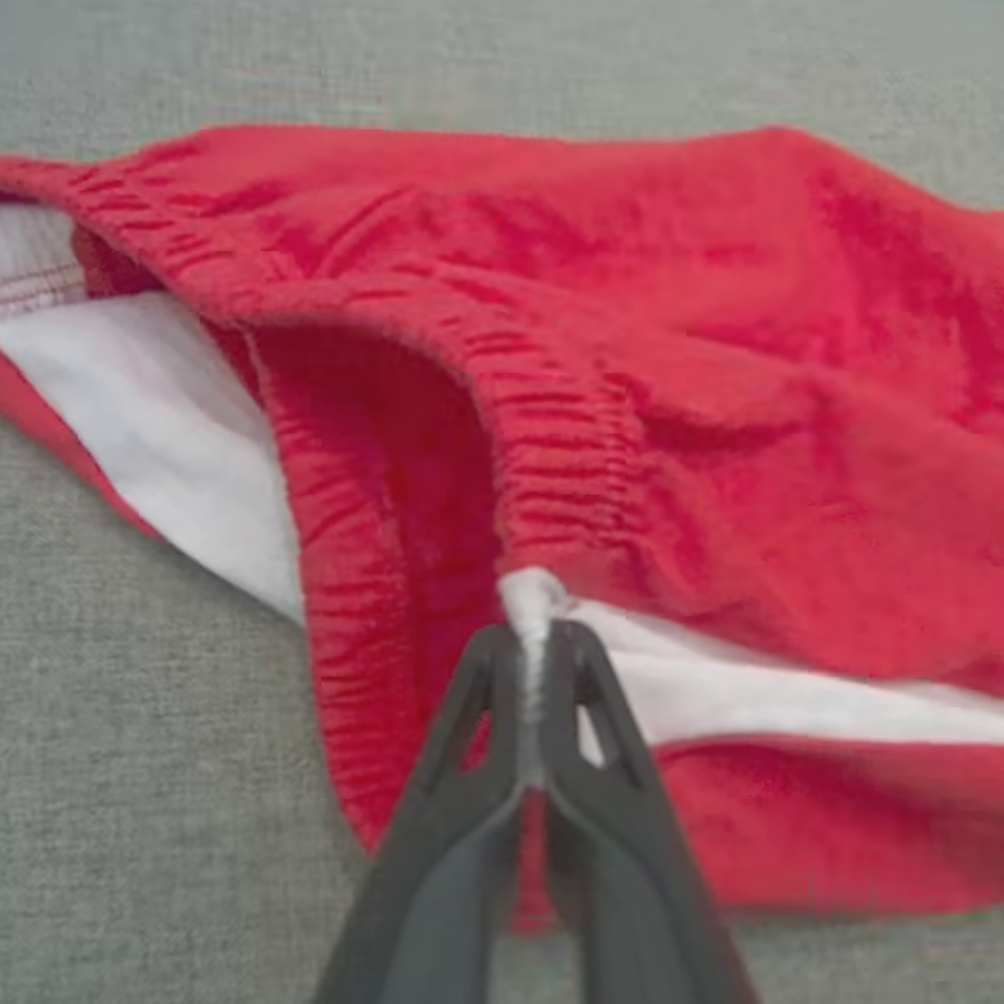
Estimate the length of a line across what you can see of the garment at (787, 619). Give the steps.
True size ≈ 14.8 cm
Edge pixels: (786, 903), (789, 131)
Apparent size = √((789 − 786)² + (903 − 131)²) = 772 px
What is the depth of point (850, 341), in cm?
17.9
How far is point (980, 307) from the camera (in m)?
0.179
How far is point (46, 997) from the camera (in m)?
0.137
